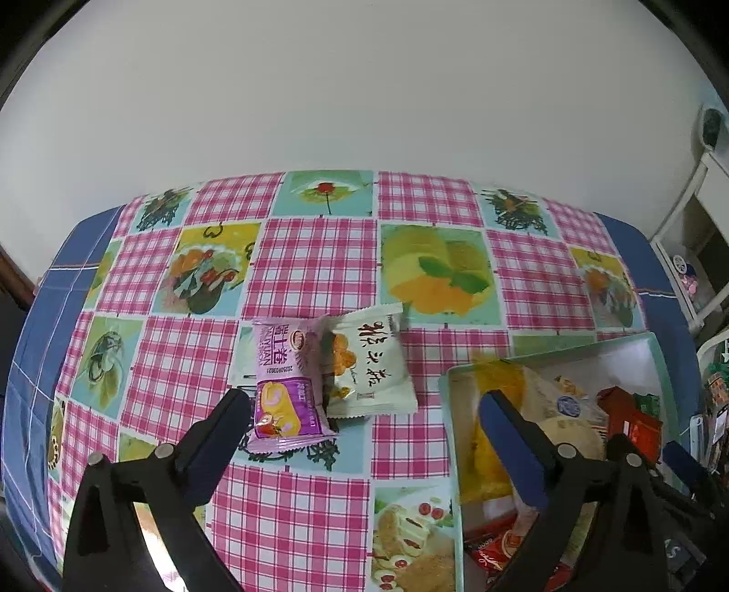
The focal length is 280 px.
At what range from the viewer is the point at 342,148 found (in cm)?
31.0

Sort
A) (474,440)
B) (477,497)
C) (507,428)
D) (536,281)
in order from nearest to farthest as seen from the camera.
(507,428) → (477,497) → (474,440) → (536,281)

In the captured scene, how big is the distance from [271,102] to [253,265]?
0.205m

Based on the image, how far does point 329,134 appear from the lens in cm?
29.3

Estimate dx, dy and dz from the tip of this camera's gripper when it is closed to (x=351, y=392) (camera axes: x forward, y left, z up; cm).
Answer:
(6.8, 0.8, -2.3)

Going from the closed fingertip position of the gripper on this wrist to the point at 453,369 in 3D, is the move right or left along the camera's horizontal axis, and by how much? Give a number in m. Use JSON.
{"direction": "right", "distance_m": 0.065}

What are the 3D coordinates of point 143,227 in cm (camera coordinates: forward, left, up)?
(30.3, 32.3, 12.6)

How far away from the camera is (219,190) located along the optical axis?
0.321 metres

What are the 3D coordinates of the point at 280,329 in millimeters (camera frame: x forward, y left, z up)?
(204, 62, -13)

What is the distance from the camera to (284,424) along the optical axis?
0.170m

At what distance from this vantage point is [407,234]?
285 millimetres

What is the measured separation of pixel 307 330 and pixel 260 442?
8.9cm

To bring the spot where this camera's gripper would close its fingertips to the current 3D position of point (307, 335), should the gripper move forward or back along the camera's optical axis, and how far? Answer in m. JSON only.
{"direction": "forward", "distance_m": 0.071}

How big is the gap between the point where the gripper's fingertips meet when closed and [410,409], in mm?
81

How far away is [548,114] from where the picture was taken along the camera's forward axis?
0.233 m

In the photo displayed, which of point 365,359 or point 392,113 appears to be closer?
point 365,359

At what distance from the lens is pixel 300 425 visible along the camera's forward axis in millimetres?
171

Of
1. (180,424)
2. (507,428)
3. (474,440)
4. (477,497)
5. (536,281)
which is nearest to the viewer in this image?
(507,428)

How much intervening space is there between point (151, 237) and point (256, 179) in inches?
6.74

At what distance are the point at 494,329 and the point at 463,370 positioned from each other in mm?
71

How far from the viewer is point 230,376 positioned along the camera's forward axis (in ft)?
0.716

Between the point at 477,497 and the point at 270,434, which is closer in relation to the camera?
the point at 477,497

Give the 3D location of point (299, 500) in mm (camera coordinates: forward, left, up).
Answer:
(170, 47, -139)

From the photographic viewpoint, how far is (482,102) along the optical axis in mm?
242

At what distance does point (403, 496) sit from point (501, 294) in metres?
0.202

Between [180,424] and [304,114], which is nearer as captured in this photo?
[180,424]

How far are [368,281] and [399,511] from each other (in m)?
0.198
